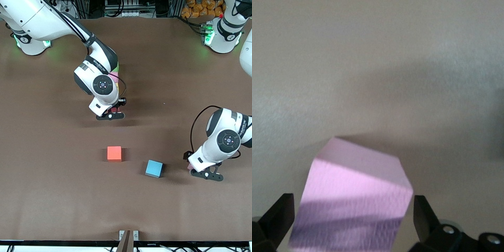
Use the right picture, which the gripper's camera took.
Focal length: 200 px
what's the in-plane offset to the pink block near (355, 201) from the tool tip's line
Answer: 0.4 cm right / 2.4 cm up
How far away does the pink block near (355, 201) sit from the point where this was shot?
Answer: approx. 11.7 cm
